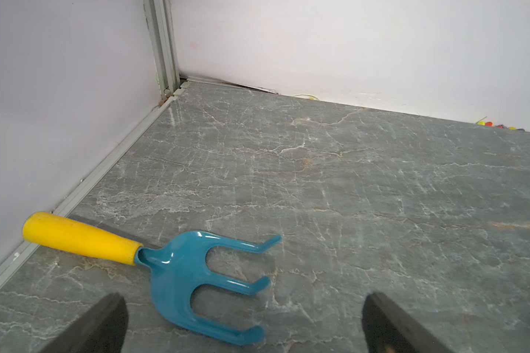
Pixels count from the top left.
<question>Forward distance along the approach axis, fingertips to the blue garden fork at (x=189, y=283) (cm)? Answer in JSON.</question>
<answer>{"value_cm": 7.1}</answer>
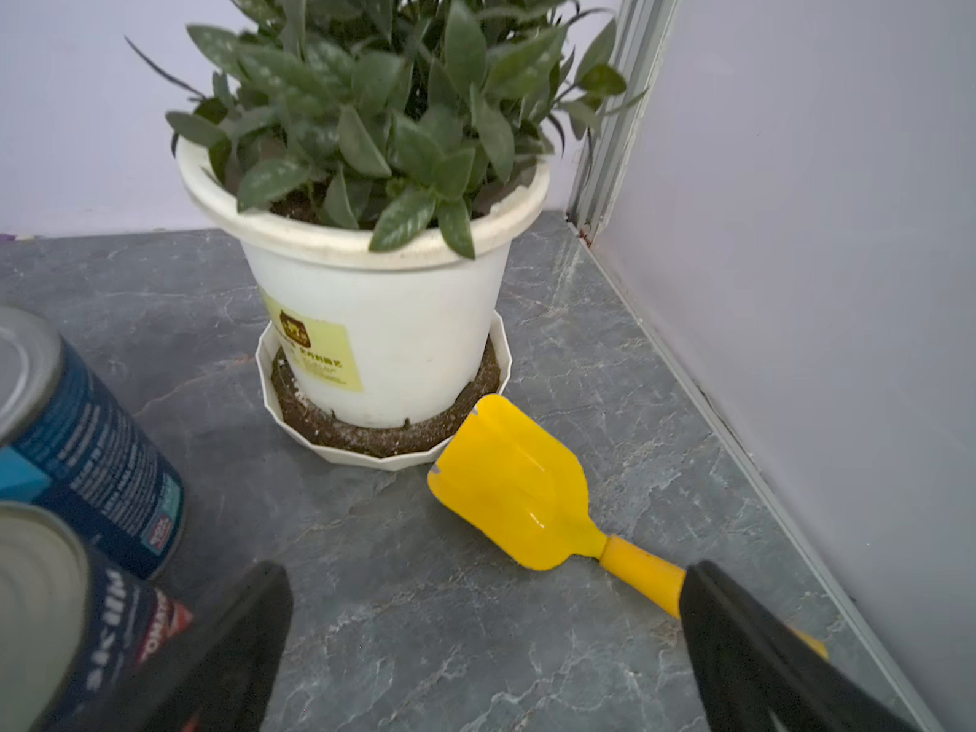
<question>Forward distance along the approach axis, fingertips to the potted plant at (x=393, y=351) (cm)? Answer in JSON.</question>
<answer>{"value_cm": 12.0}</answer>
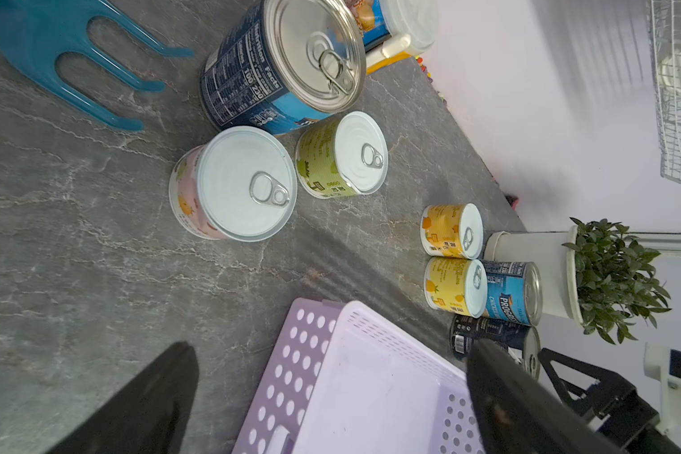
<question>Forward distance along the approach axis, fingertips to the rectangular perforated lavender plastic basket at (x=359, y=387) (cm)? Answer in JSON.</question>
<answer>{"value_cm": 14.7}</answer>
